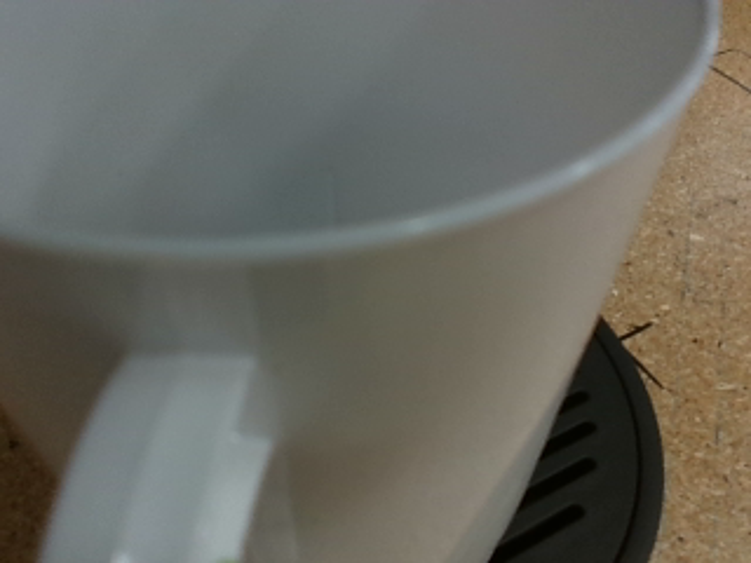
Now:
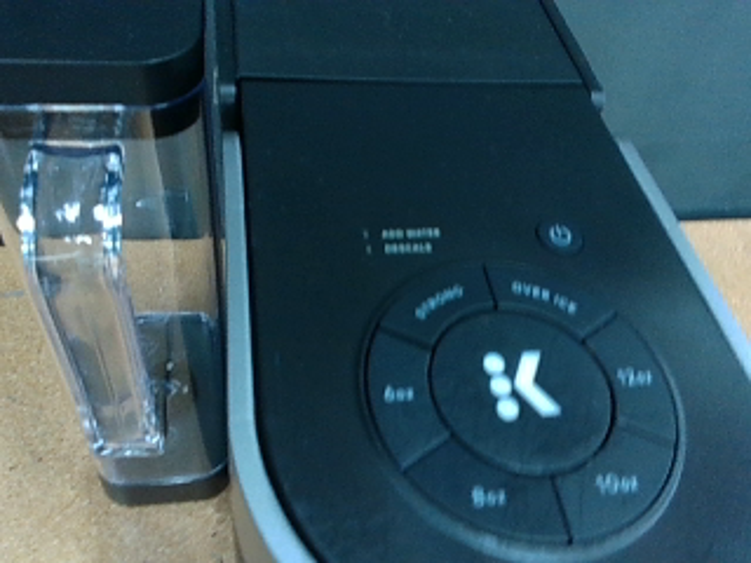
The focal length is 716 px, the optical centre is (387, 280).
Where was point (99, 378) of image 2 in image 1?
out of view
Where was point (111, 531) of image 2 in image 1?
out of view
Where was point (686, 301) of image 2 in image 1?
out of view
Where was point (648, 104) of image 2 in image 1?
out of view
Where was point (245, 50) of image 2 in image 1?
out of view
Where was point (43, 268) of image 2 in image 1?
out of view
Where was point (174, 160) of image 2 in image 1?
out of view
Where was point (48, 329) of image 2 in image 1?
out of view
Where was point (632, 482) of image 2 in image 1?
out of view
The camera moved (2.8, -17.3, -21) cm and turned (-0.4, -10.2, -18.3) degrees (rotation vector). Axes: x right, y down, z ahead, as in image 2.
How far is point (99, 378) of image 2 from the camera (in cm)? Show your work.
Match in image 1: out of view, so can't triangulate
Depth by eye ~ 25.0 cm
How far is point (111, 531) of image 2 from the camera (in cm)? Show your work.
Match in image 1: out of view, so can't triangulate
Depth by eye ~ 41.7 cm
